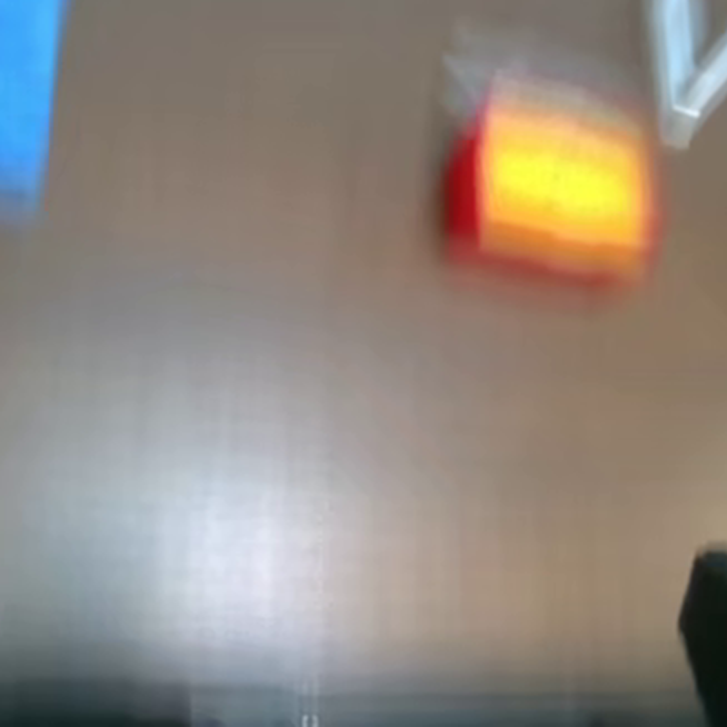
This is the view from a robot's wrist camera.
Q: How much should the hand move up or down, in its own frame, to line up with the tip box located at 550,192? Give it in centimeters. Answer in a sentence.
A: The up/down offset of the tip box located at 550,192 from the tool axis, in gripper coordinates, is 4.8 centimeters down.
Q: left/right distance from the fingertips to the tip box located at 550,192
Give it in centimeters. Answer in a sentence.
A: The side offset from the fingertips to the tip box located at 550,192 works out to 11.8 centimeters right.
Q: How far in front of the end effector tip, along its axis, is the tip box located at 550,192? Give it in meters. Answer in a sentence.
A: In the pointing direction, the distance still to close between the jaws and the tip box located at 550,192 is 0.369 meters.
